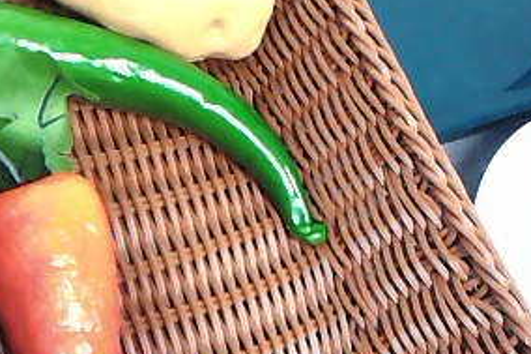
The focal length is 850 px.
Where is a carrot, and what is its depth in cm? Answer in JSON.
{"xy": [42, 233], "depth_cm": 25.4}
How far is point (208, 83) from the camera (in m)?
0.315
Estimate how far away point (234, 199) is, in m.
0.331
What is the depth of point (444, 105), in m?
0.401
